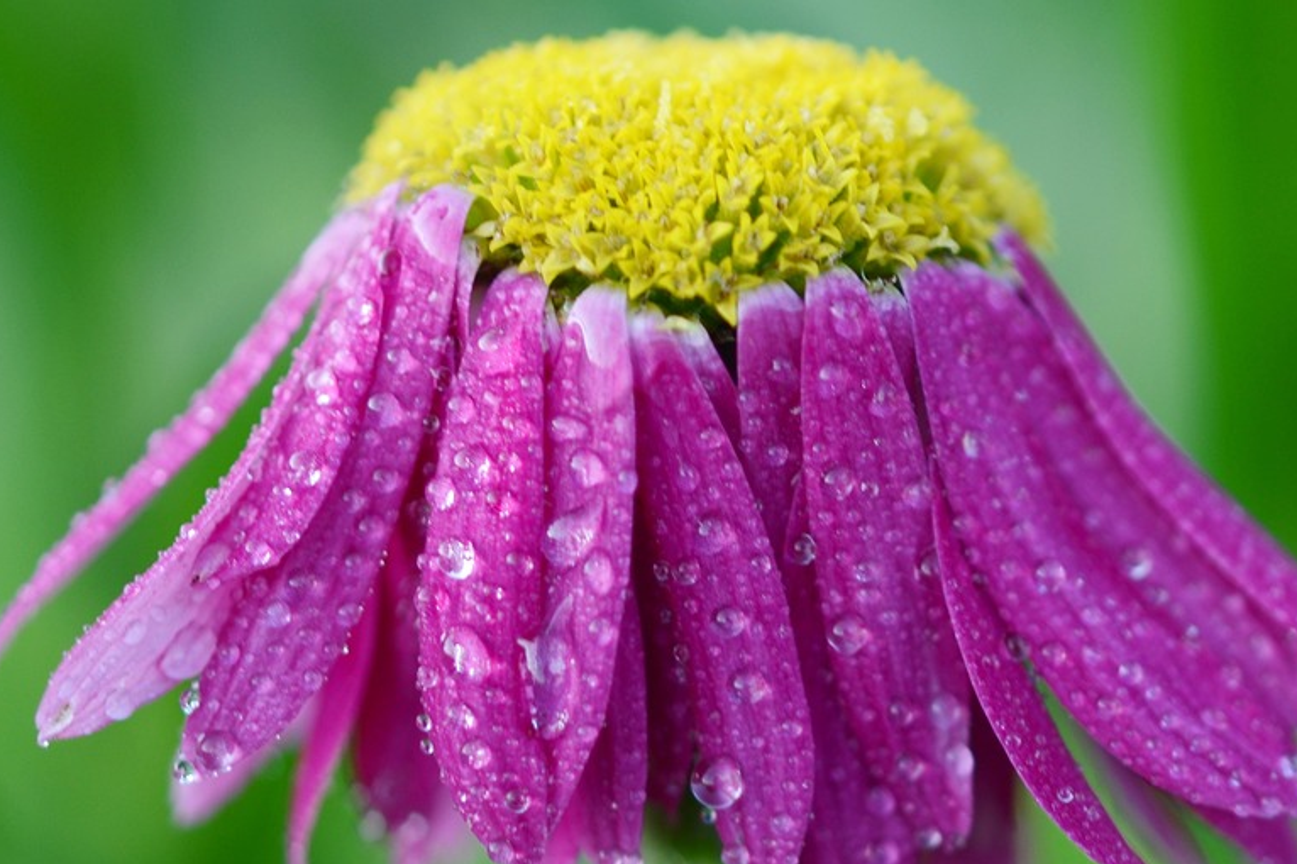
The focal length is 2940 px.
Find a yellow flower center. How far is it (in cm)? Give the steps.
Pixel: (701, 163)
Endpoints: (369, 144), (1033, 190)
Size in the image = √((1033 − 369)² + (190 − 144)²) = 666 px
Actual size ≈ 2.0 cm
Distance = focal length × actual size ÷ size in the image = 2940 × 2.0 ÷ 666 = 8.8 cm
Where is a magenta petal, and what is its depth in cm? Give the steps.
Pixel: (491, 573)
Endpoints: (486, 851), (500, 278)
Size in the image = √((500 − 486)² + (851 − 278)²) = 573 px
Actual size ≈ 1.6 cm
Distance = focal length × actual size ÷ size in the image = 2940 × 1.6 ÷ 573 = 8.2 cm
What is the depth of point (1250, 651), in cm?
9.4
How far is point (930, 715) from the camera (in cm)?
8.8
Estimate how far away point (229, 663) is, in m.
0.084
